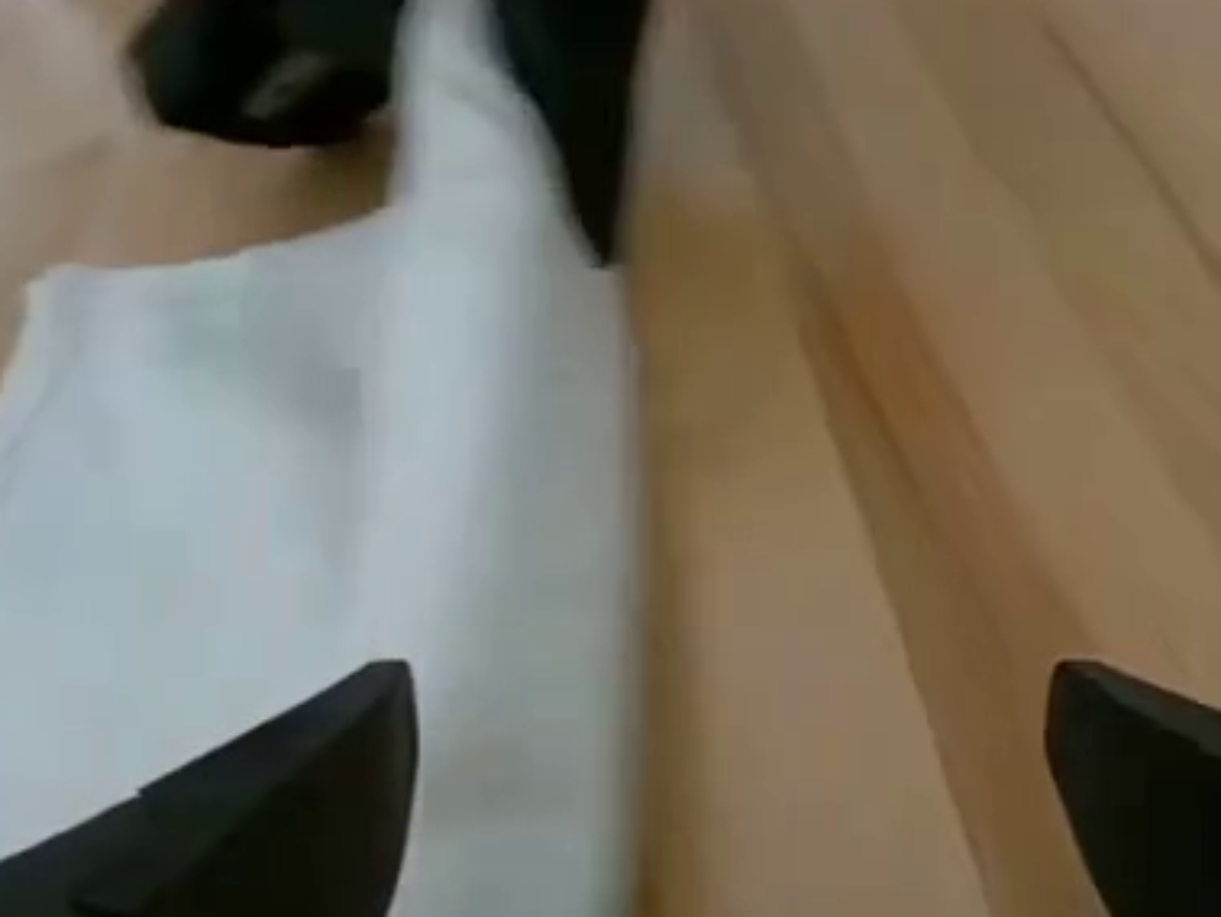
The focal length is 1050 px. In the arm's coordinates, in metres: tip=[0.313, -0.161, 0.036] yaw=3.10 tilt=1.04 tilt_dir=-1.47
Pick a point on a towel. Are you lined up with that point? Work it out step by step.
Towel: pixel (289, 482)
Where the gripper would land if lowered vertically: (794, 904)
Error right in the picture: about -0.101 m
Error up in the picture: about 0.100 m
Picture right, in the arm's axes = (cos(yaw), sin(yaw)) = (cos(3.10), sin(3.10)) = (-0.999, 0.042)
Picture up, in the arm's axes = (-sin(yaw), cos(yaw)) = (-0.042, -0.999)
Move = error right * picture right + error up * picture up = -0.101 * (-0.999, 0.042) + 0.100 * (-0.042, -0.999) = (0.097, -0.104) m
Goal = tip + move = (0.313, -0.161) + (0.097, -0.104) = (0.410, -0.265) m
Distance to move = sqrt(0.097^2 + (-0.104)^2) = 0.142 m
Lined up (within 0.02 m)? 0.142 >= 0.02, so no
